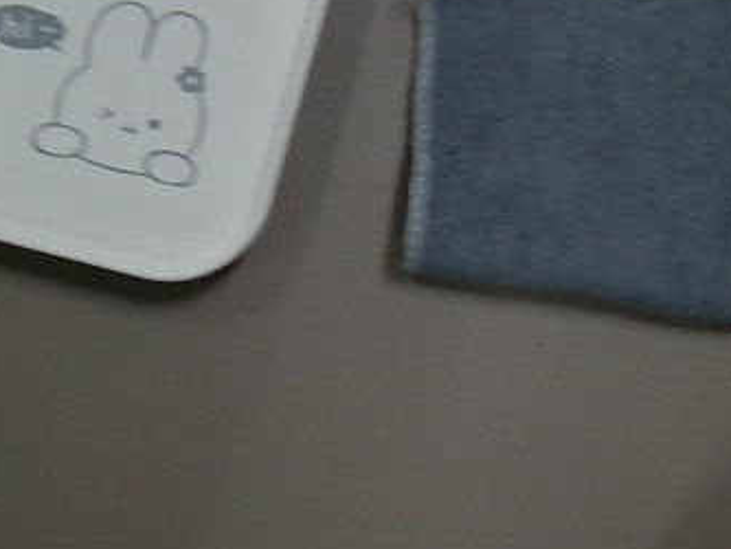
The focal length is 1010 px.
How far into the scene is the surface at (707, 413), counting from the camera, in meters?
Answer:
0.358 m
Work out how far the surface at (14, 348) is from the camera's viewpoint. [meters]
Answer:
0.342 m
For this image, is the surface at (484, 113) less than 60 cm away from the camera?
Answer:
Yes
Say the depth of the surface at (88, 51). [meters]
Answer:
0.363 m
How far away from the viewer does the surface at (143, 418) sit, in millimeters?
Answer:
342 mm
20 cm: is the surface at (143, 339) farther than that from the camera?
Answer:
Yes
